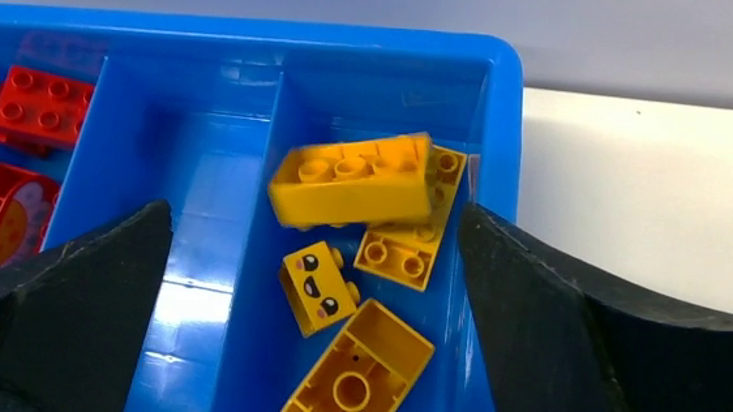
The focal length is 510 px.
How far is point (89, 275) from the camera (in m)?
0.103
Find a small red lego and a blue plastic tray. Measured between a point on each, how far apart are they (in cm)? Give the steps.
Small red lego: pixel (39, 107), depth ≈ 24.5 cm
Blue plastic tray: pixel (202, 102), depth ≈ 26.3 cm
Gap across the image ≈ 7.4 cm
Depth gap = 26.3 - 24.5 = 1.8 cm
Total distance = sqrt(gap across the image^2 + depth gap^2) = sqrt(7.4^2 + 1.8^2) = 7.6 cm
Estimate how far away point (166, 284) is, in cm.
25.1
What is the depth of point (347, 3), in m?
0.233
